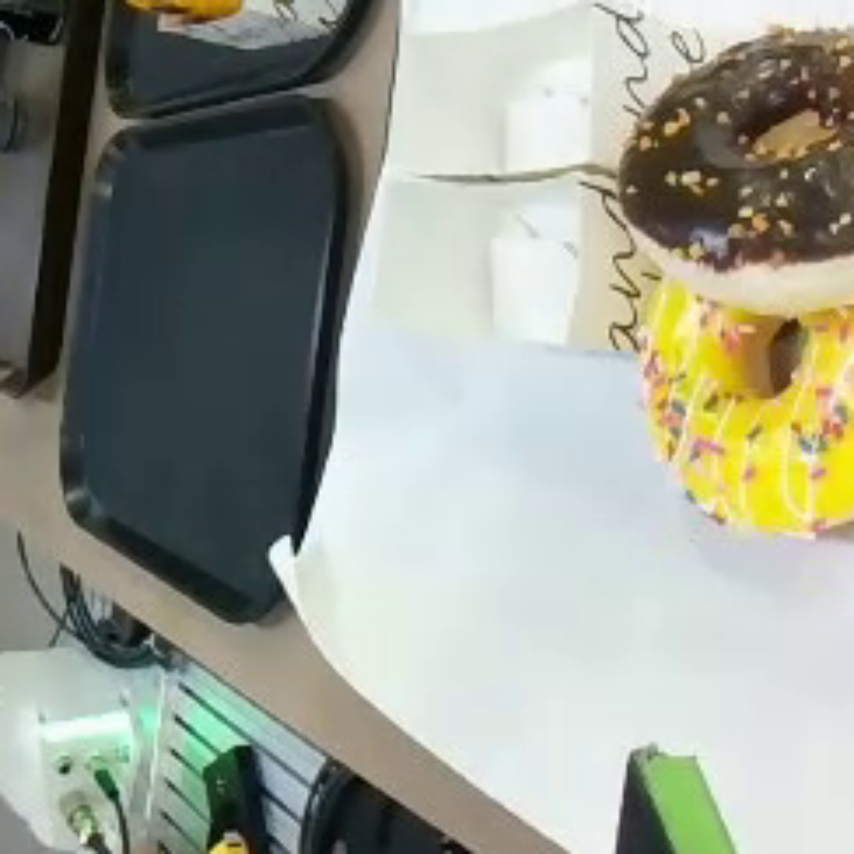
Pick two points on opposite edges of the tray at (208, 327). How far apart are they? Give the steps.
True span: about 27.0 cm
Edges: (177, 587), (228, 110)
Span in the image = sqrt((228 - 177)^2 + (587 - 110)^2) = 480 px
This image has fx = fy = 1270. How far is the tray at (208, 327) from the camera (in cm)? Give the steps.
Distance from the camera = focal length * true span / span in the image = 1270 * 27.0 / 480 = 71.4 cm
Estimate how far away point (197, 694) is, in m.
1.028
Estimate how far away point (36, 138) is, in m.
1.023
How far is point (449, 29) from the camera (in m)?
0.422
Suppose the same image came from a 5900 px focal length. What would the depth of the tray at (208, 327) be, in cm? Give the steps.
Distance from the camera = focal length * true span / span in the image = 5900 * 27.0 / 480 = 331.9 cm
